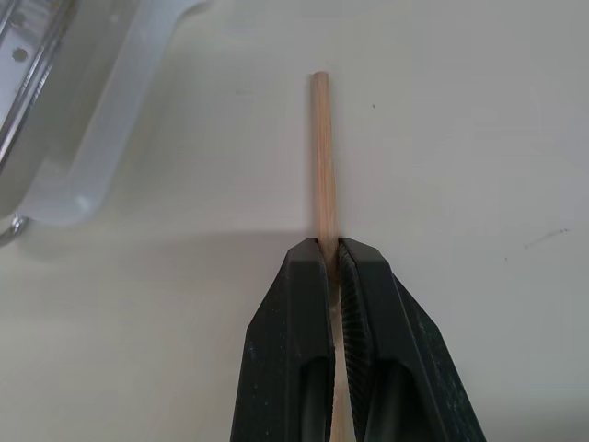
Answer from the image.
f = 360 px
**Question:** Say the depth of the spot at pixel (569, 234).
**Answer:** About 10.2 centimetres.

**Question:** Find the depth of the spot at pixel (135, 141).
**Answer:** About 10.6 centimetres.

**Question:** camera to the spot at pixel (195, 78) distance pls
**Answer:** About 10.8 centimetres.

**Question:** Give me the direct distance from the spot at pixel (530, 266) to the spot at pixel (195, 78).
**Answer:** About 11.1 centimetres.

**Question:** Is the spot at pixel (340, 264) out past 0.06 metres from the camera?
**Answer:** Yes.

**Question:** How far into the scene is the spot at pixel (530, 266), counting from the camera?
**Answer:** About 10.2 centimetres.

